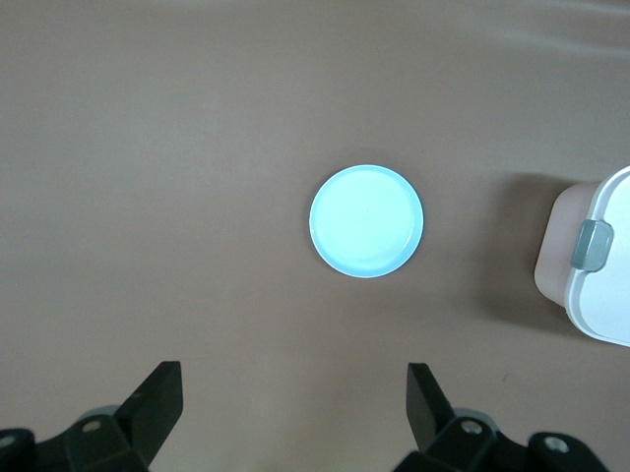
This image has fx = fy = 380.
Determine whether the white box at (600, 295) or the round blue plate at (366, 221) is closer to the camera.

Going with the white box.

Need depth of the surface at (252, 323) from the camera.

It's roughly 66.8 centimetres from the lens.

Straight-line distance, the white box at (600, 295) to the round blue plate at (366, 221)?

They're about 33.7 centimetres apart.

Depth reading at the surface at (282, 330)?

66.8 centimetres, roughly.

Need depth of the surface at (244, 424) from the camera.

Roughly 69.0 centimetres.

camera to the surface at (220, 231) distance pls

That's 65.0 centimetres.

